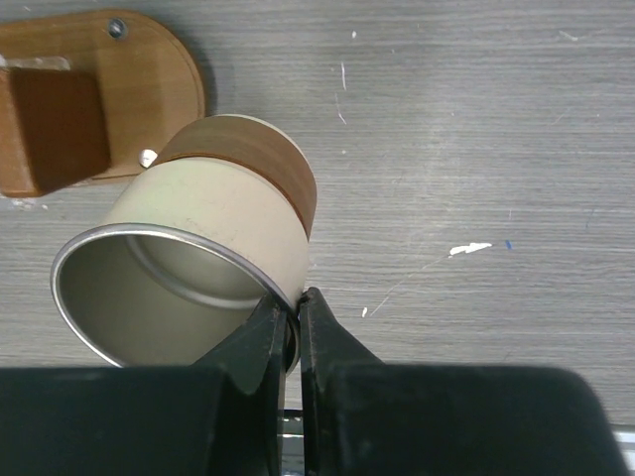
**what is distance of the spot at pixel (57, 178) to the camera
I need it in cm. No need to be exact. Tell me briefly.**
The distance from the camera to the spot at pixel (57, 178) is 21 centimetres.

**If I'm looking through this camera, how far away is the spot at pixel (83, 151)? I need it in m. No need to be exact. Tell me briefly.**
The range from the camera to the spot at pixel (83, 151) is 0.24 metres.

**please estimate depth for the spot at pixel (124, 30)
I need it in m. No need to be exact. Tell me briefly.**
The camera sees the spot at pixel (124, 30) at a depth of 0.25 metres.

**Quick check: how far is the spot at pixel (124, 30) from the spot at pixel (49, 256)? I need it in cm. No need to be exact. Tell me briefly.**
Straight-line distance, the spot at pixel (124, 30) to the spot at pixel (49, 256): 18 centimetres.

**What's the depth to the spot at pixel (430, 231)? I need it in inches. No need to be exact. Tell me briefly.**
The distance between the lens and the spot at pixel (430, 231) is 12 inches.

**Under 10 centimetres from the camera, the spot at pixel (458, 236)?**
no

